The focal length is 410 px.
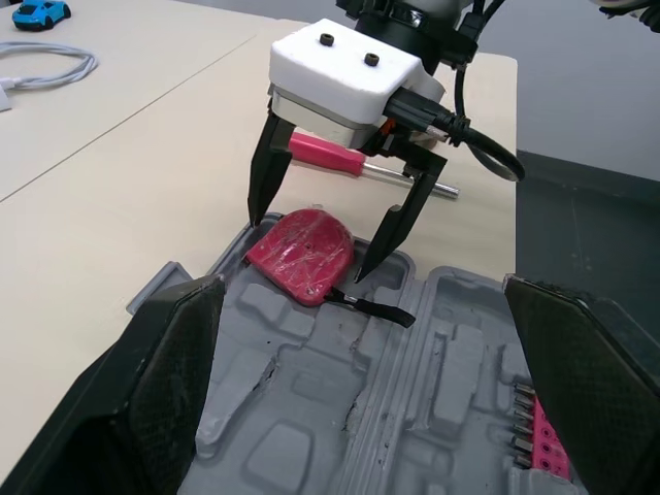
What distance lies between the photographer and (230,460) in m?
0.186

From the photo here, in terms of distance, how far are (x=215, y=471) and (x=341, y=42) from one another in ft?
0.638

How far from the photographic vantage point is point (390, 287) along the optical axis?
26.8 cm

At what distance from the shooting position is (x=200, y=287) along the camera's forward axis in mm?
85

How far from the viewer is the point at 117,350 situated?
0.063m

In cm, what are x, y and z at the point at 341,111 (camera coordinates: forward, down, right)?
(15.3, -5.2, 0.3)

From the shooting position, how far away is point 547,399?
3.19 inches

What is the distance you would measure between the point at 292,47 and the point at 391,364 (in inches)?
6.18

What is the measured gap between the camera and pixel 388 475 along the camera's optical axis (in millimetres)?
174

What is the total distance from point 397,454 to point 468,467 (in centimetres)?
3.6

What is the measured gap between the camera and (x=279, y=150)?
0.246 metres

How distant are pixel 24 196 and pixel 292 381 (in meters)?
0.274

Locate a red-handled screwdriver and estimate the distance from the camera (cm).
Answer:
[328, 153], 36.8 cm

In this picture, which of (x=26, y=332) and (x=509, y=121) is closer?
(x=26, y=332)

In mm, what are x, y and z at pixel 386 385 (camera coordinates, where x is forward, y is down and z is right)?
(205, 69, 26)

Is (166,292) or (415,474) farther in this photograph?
(415,474)

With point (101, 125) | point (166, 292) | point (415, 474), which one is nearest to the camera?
point (166, 292)

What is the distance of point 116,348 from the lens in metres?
0.063
